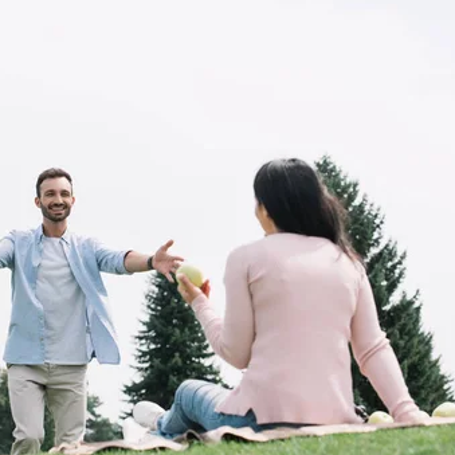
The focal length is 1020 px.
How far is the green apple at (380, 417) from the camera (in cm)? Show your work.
Opposite edges: (367, 420), (393, 420)
Actual span ≈ 16.9 cm
Span in pixels = 393 − 367 = 26 px
Distance from the camera = focal length × actual span ÷ span in pixels = 1020 × 16.9 ÷ 26 = 663.0 cm
